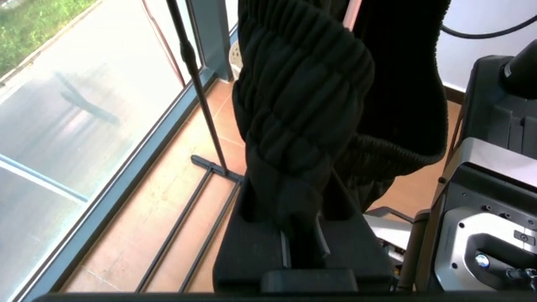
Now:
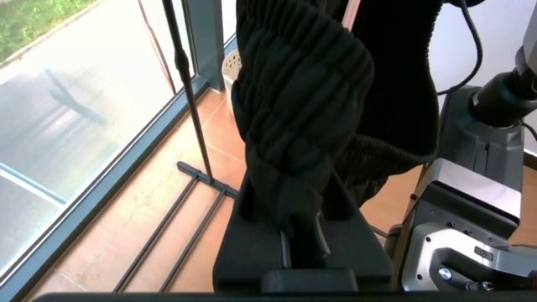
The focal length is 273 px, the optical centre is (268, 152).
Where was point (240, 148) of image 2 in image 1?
hidden
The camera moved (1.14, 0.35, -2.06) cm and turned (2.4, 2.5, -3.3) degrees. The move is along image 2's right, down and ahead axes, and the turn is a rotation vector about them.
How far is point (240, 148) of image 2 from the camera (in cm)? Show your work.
Match in image 1: hidden, so can't triangulate
Depth ≈ 174.1 cm
